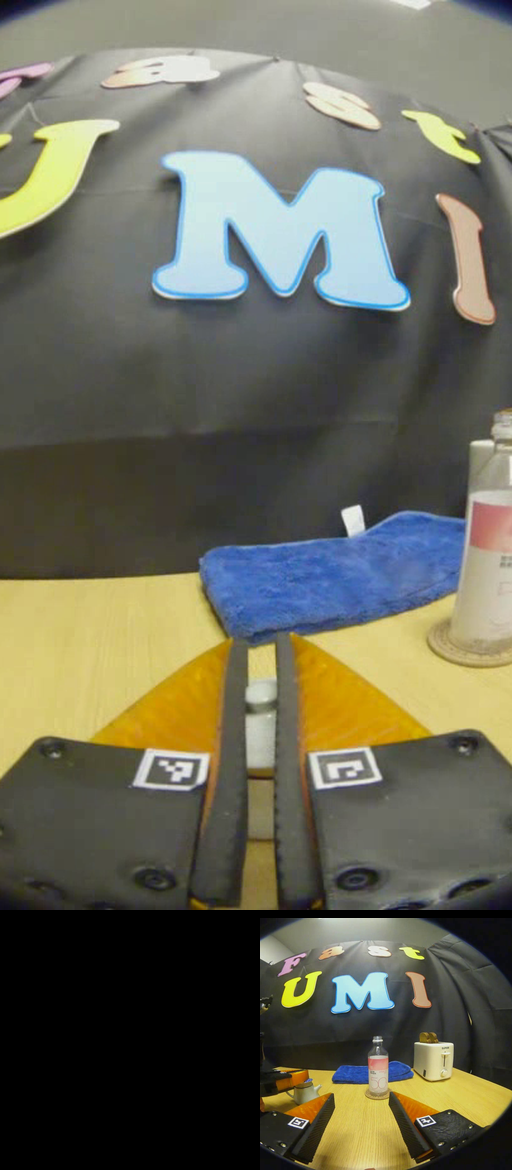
Input: Verify: the white teapot seen at (x=306, y=1093) has smaller depth from the camera than the white toaster seen at (x=433, y=1061). Answer yes or no.
Output: Yes
Input: Farther one, the blue towel seen at (x=360, y=1074) or the round coaster seen at (x=377, y=1095)? Tell me briefly.
Output: Looks like the blue towel.
Input: At what distance from the camera does pixel (x=416, y=1103) appear? Round it. Tell me briefly.
Output: Roughly 4 in.
Input: Quick sanity check: pixel (x=399, y=1027) more than 40 in out from the camera? Answer yes or no.
Output: No
Input: Any idea how far pixel (x=410, y=971) is from the blue towel seen at (x=360, y=1074)? Round it. Tell me briefly.
Output: Approximately 33 in.
Input: How much farther off is pixel (x=410, y=971) than pixel (x=423, y=1079)? Round it. Answer in a sentence.
Output: Pixel (x=410, y=971) sits 8 in further back.
Input: depth check: pixel (x=366, y=1006) beyond pixel (x=354, y=1075)? Answer yes or no.
Output: Yes
Input: Along the viewing direction, how far away is pixel (x=336, y=990)? Round it. Tell me briefly.
Output: Approximately 22 in.
